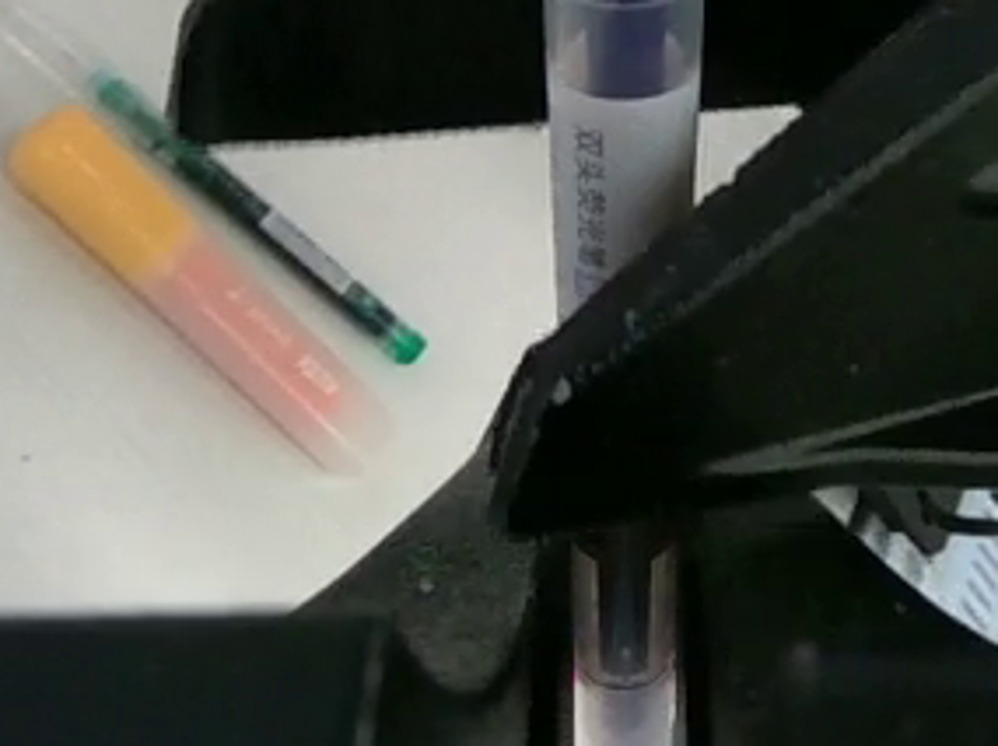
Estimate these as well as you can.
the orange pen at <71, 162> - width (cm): 2.3
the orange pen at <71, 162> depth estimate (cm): 32.7
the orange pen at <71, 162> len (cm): 11.6
